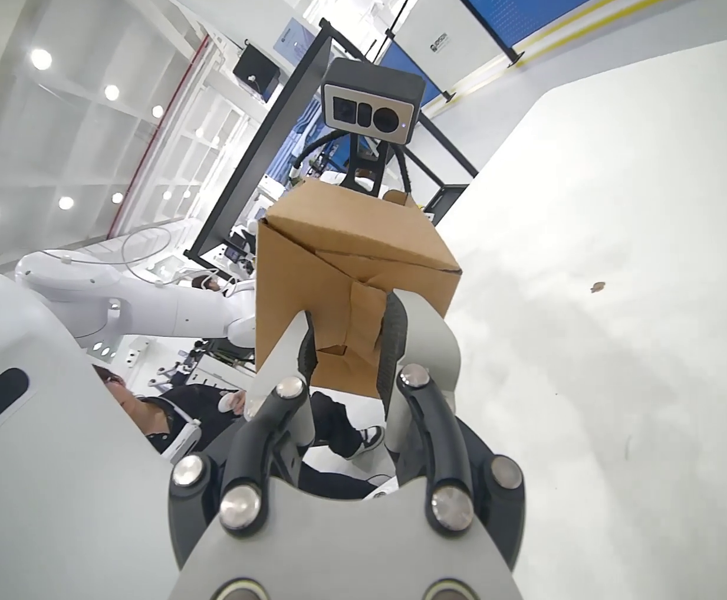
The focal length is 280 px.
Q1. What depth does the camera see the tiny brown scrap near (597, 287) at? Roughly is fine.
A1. 28 cm.

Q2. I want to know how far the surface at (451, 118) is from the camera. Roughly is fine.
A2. That's 347 cm.

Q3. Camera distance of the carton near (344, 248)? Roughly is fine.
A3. Depth: 12 cm.

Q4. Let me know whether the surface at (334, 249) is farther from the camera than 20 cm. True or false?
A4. False

